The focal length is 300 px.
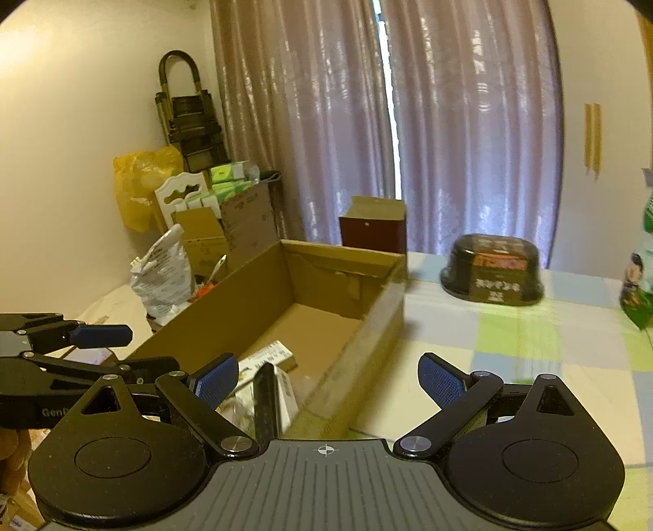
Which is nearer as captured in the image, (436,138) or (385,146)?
(436,138)

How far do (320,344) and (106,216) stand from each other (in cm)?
138.7

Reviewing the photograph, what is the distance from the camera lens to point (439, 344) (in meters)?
0.428

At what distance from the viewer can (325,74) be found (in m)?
1.277

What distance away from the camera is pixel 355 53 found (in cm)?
116.3

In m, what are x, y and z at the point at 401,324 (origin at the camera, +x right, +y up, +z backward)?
(0.118, -0.063, -0.459)

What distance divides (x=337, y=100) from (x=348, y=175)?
40.4cm

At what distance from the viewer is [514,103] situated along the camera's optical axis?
97.3 cm

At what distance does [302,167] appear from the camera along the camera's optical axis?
1.610 meters

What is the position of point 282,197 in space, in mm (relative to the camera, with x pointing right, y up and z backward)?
(-261, 523, -1800)

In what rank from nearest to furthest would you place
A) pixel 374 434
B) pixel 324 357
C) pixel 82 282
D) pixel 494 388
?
pixel 494 388 < pixel 374 434 < pixel 324 357 < pixel 82 282

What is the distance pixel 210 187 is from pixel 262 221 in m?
0.387

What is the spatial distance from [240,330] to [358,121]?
1.305 metres

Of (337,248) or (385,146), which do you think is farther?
(385,146)

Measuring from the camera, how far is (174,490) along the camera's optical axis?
1.56 inches

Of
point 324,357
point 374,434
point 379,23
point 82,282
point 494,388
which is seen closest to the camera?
point 494,388

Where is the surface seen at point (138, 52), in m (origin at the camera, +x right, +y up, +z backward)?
(-1.031, 1.278, -1.079)

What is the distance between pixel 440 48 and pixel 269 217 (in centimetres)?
116.2

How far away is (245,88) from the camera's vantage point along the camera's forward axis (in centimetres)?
152.3

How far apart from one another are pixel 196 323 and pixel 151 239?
1.405m

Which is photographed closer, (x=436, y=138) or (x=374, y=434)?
(x=374, y=434)

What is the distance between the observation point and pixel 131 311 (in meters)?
1.152

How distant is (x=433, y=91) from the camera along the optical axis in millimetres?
1129
